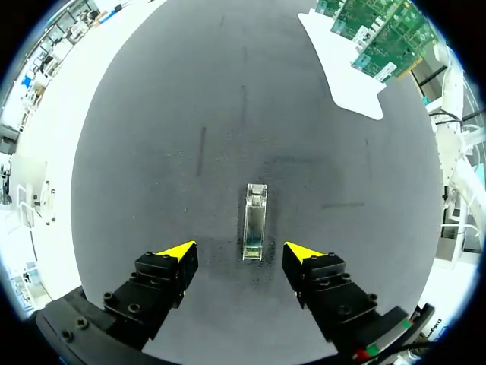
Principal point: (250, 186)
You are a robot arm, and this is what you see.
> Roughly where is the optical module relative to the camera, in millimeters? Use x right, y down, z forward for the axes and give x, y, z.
[9, 27, 115]
